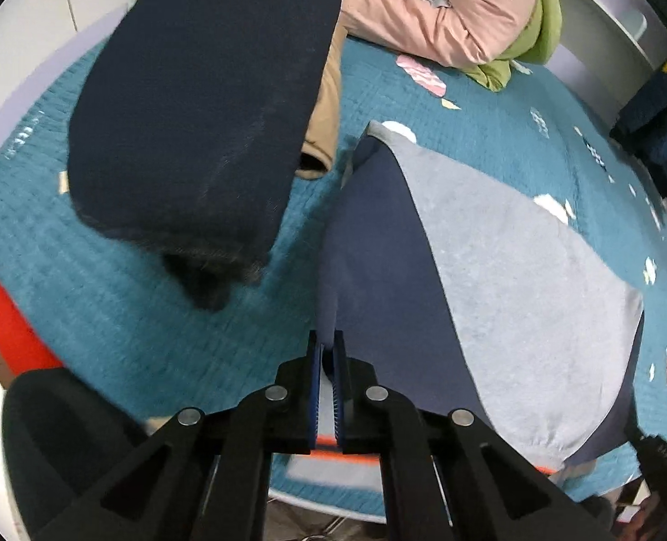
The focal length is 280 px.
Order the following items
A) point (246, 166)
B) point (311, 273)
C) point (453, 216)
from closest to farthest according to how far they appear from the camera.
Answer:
point (246, 166)
point (453, 216)
point (311, 273)

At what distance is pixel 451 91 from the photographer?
1.079 feet

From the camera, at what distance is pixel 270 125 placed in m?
0.15

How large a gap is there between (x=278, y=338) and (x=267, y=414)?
4.54 inches

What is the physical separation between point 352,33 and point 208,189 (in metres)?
0.40

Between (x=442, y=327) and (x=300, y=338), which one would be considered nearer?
(x=442, y=327)

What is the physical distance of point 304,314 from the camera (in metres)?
0.19

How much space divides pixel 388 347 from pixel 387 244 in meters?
0.06

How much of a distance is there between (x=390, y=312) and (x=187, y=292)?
13.7 centimetres

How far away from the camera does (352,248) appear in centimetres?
15.7

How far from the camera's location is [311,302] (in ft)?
0.64

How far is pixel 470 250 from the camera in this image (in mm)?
164

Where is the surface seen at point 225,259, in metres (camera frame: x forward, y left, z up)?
(0.145, 0.059, 0.006)

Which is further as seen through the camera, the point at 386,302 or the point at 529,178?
the point at 529,178

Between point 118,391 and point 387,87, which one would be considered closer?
point 118,391

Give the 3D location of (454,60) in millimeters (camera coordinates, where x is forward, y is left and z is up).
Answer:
(304, -188, 319)

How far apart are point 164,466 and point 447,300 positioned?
0.516 feet

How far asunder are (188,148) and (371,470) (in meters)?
0.24

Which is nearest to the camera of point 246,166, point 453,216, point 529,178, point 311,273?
point 246,166

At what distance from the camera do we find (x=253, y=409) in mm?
68

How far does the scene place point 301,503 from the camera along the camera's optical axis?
15.3cm

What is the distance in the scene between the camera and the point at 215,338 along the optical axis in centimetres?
17.2

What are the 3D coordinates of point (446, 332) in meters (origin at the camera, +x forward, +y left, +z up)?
(0.152, -0.066, -0.037)
